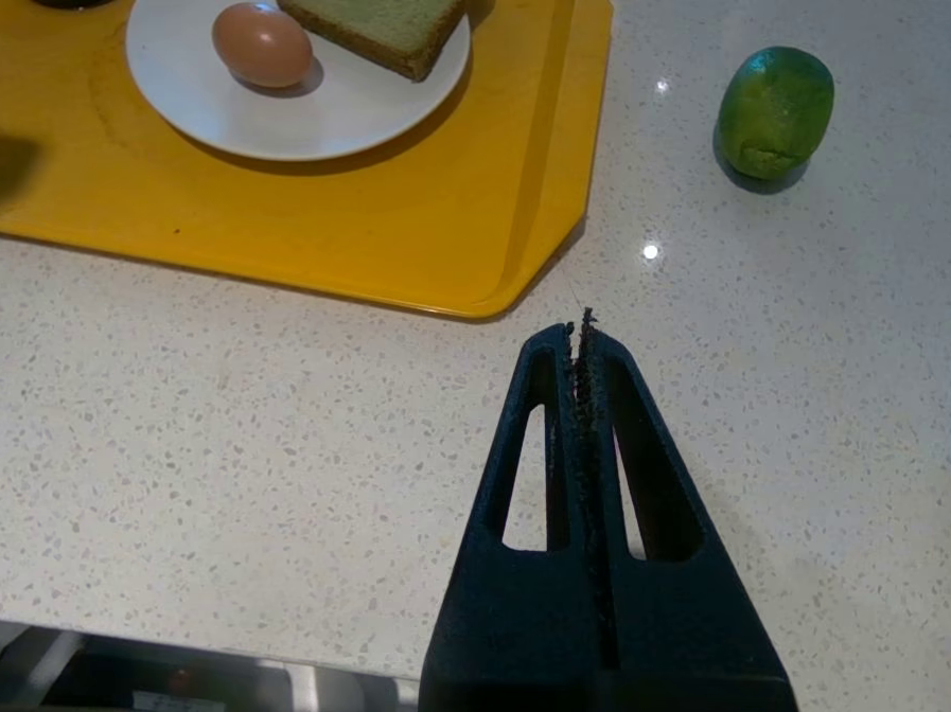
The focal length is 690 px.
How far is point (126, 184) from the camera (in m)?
0.352
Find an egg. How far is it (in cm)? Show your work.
Position in the image: (261, 40)
Edges: (213, 45), (311, 45)
Span in the image = 311 - 213 = 98 px
Physical span ≈ 5.0 cm
Depth = focal length · physical span / span in the image = 690 · 5.0 / 98 = 35.2 cm
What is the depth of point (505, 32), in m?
0.393
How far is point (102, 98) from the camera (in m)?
0.374
